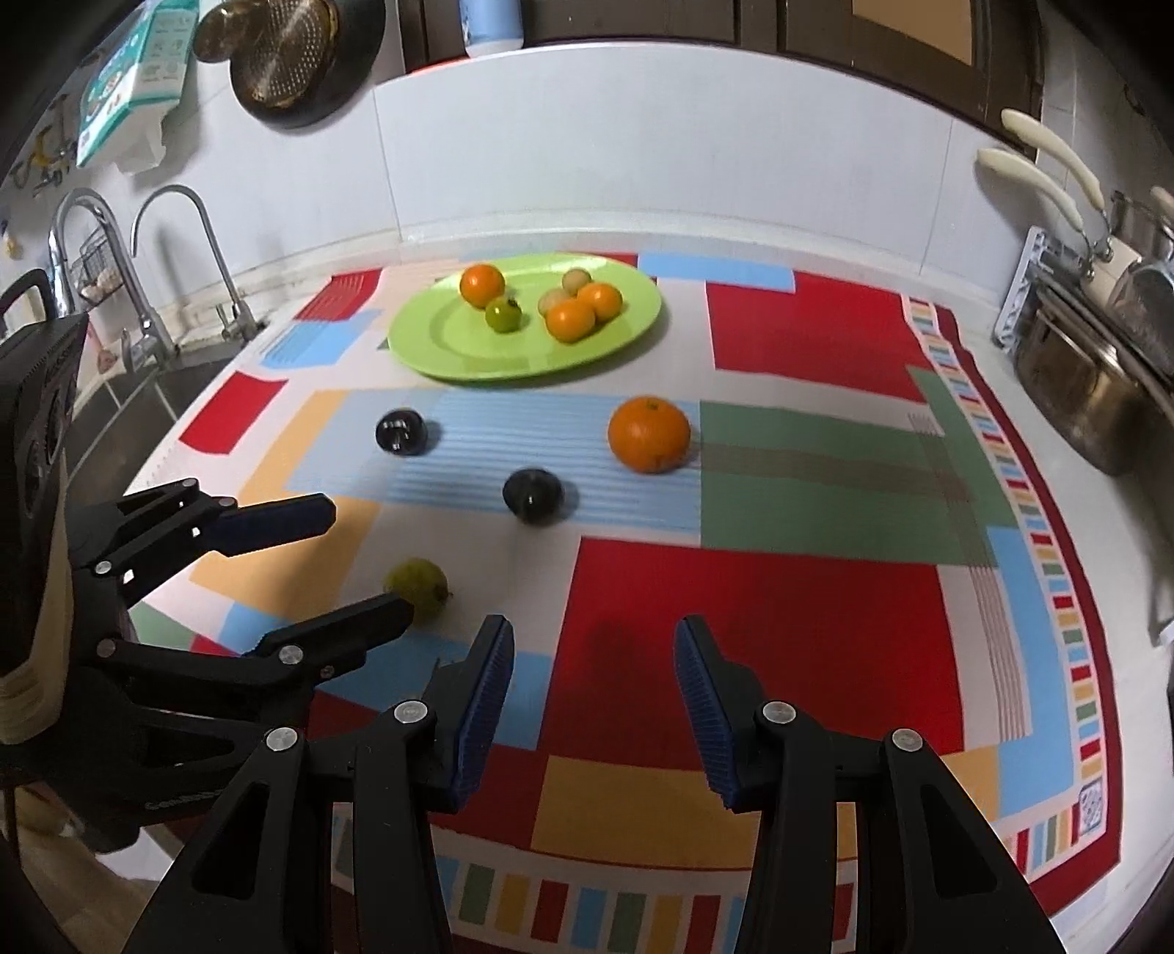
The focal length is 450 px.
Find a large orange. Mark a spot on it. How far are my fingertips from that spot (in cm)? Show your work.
Where the fingertips would meet: pixel (597, 629), depth ≈ 12.9 cm
Large orange: pixel (650, 435), depth ≈ 21.3 cm
Ahead = object depth − fingertip depth = 21.3 − 12.9 = 8.4 cm
Right of the fingertips ≈ 2.6 cm
Down from the fingertips ≈ -6.9 cm
Total distance = √(ahead² + right² + down²) = √(8.4² + 2.6² + (-6.9)²) = 11.2 cm
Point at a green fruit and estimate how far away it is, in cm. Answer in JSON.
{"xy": [417, 581], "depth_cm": 17.0}
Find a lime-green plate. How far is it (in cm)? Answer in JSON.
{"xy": [438, 336], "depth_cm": 32.7}
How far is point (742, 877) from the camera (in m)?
0.112
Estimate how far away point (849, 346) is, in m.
0.318
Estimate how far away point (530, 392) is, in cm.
28.3
